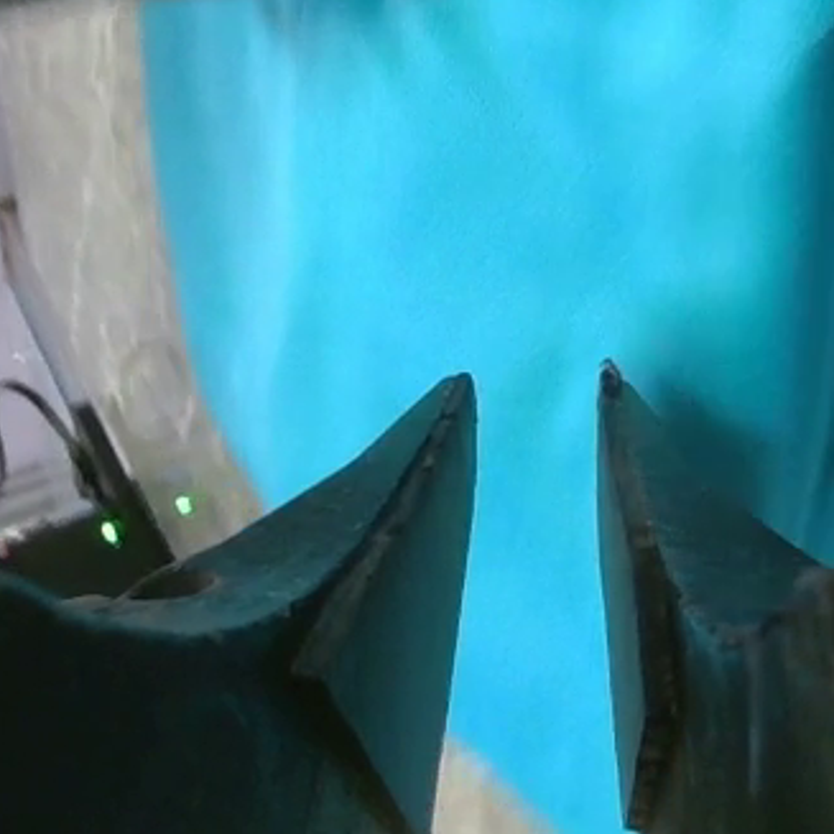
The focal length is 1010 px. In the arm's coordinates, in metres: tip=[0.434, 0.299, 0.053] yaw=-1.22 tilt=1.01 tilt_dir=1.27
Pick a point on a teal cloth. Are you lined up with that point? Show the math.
Teal cloth: pixel (539, 105)
Spot straight below the gripper: (616, 373)
Error right in the picture ≈ -0.018 m
Error up in the picture ≈ 0.040 m
Picture right, in the arm's axes = (cos(yaw), sin(yaw)) = (cos(-1.22), sin(-1.22)) = (0.344, -0.939)
Picture up, in the arm's axes = (-sin(yaw), cos(yaw)) = (0.939, 0.344)
Move = error right × picture right + error up × picture up = -0.018 × (0.344, -0.939) + 0.040 × (0.939, 0.344) = (0.031, 0.031) m
Target = tip + move = (0.434, 0.299) + (0.031, 0.031) = (0.465, 0.330) m
Length of the move = √(0.031² + 0.031²) = 0.044 m
Lined up (within 0.02 m)? 0.044 ≥ 0.02, so no
